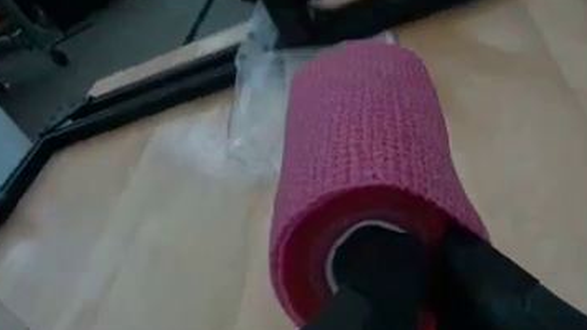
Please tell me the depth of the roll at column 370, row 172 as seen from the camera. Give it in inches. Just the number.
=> 4
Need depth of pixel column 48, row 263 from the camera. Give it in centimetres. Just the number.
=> 54
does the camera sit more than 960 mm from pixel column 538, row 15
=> Nope.
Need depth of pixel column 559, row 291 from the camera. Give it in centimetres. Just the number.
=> 27
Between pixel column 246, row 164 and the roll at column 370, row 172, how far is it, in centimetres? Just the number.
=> 42
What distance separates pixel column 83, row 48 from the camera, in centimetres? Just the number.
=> 403
